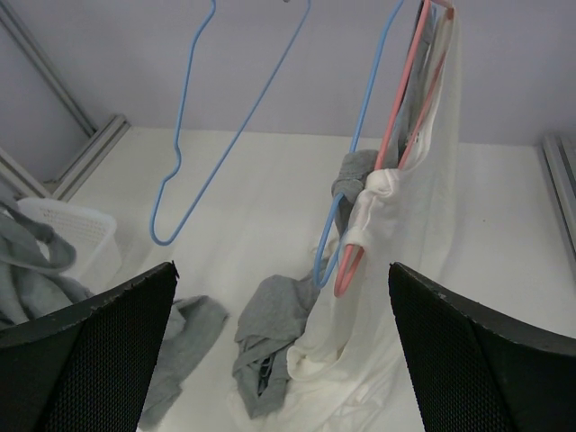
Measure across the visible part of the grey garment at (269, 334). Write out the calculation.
Actual size ≈ 18.5 cm
Edge pixels: (245, 407), (288, 278)
Size in pixels = sqrt((288 - 245)^2 + (407 - 278)^2) = 136 px
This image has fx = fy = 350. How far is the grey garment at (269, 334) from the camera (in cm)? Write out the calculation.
Depth = focal length * actual size / size in pixels = 350 * 18.5 / 136 = 47.6 cm
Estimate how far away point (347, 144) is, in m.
0.781
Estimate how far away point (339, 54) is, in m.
0.649
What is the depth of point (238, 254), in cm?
64.6
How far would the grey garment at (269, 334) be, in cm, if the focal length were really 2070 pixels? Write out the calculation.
Depth = focal length * actual size / size in pixels = 2070 * 18.5 / 136 = 281.6 cm
